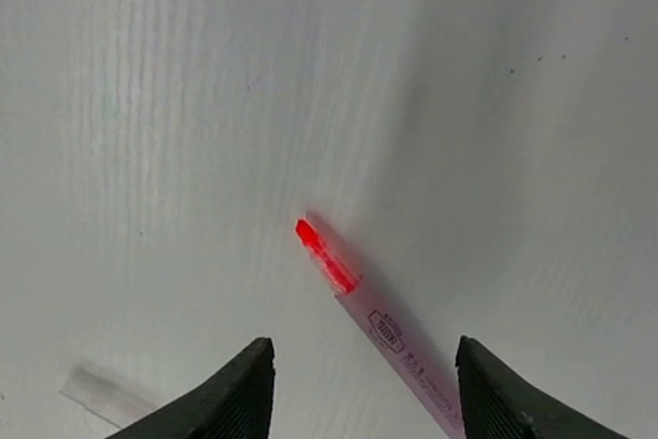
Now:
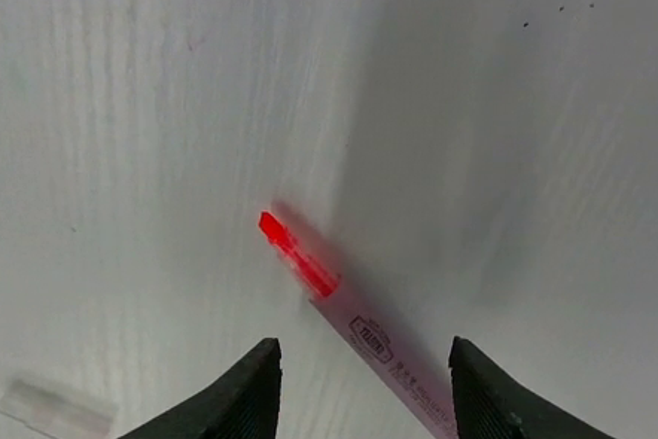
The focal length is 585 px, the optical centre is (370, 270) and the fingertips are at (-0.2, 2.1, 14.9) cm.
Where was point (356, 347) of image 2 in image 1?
[373, 338]
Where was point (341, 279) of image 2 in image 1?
[361, 277]
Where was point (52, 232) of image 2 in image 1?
[124, 235]
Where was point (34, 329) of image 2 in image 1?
[99, 321]
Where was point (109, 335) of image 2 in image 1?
[161, 327]
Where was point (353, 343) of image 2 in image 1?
[370, 334]
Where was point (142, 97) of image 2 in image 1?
[207, 125]
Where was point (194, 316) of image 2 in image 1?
[236, 309]
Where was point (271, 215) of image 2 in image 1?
[306, 222]
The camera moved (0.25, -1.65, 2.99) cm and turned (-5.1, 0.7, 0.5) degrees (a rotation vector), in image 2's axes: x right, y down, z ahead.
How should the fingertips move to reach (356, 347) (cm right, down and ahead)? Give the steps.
Match in image 1: (373, 338)
Lens distortion: small
Corrected for the turn = (373, 338) rotated by (5.1, -0.7, -0.5) degrees = (366, 286)
Parallax in y = 286 − 347 = -61 px
Pixels from centre = 286 − 270 = 16 px
Depth = (focal length × move down − pixels from centre × move ahead) ÷ parallax = (585 × (-1.65) − 16 × 2.99) ÷ (-61) = (-965.25 − 47.84) ÷ (-61) = -1013.09 ÷ (-61) = 16.6 cm
Right of the camera = (x − centre x) × depth ÷ focal length = (356 − 370) × 16.6 ÷ 585 = -0.4 cm
Down from the camera = (y − centre y) × depth ÷ focal length = (347 − 270) × 16.6 ÷ 585 = 2.2 cm
Offset = (right, down, depth) − fingertips = (-0.4, 2.2, 16.6) − (-0.2, 2.1, 14.9) = (-0.2, 0.1, 1.7) cm
Between the fingers? maybe
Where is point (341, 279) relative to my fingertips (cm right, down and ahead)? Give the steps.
Match in image 1: (361, 277)
Lens distortion: small
Corrected for the turn = (361, 277) rotated by (5.1, -0.7, -0.5) degrees = (354, 225)
Parallax in y = 225 − 279 = -54 px
Pixels from centre = 225 − 270 = -45 px
Depth = (focal length × move down − pixels from centre × move ahead) ÷ parallax = (585 × (-1.65) − (-45) × 2.99) ÷ (-54) = (-965.25 − (-134.55)) ÷ (-54) = -830.7 ÷ (-54) = 15.4 cm
Right of the camera = (x − centre x) × depth ÷ focal length = (341 − 370) × 15.4 ÷ 585 = -0.8 cm
Down from the camera = (y − centre y) × depth ÷ focal length = (279 − 270) × 15.4 ÷ 585 = 0.2 cm
Offset = (right, down, depth) − fingertips = (-0.8, 0.2, 15.4) − (-0.2, 2.1, 14.9) = (-0.6, -1.9, 0.5) cm
Between the fingers? no
